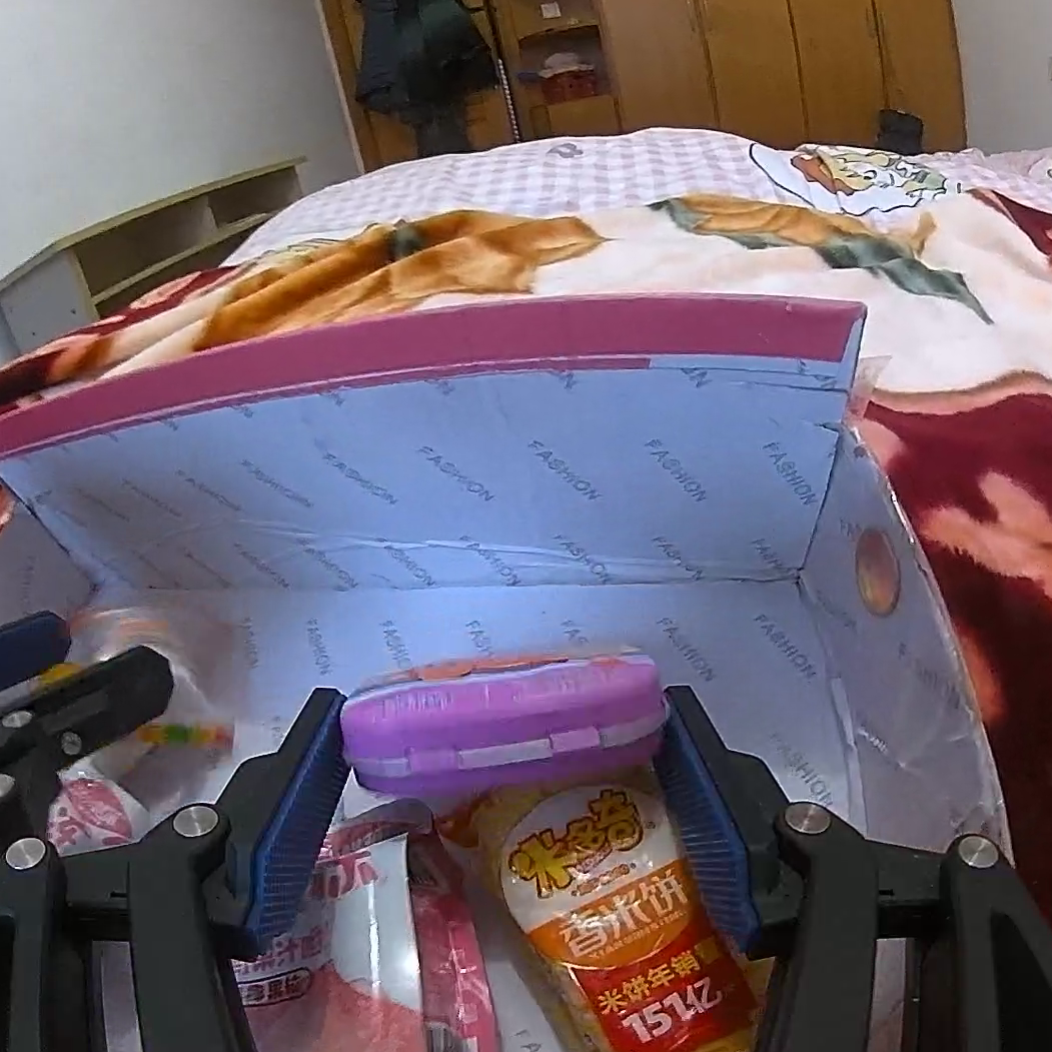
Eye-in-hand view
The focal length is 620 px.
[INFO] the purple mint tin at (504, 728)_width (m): 0.020
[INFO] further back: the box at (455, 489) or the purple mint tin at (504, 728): box
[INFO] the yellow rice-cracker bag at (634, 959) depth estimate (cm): 8.5
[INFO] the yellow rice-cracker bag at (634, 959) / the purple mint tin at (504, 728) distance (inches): 1.9
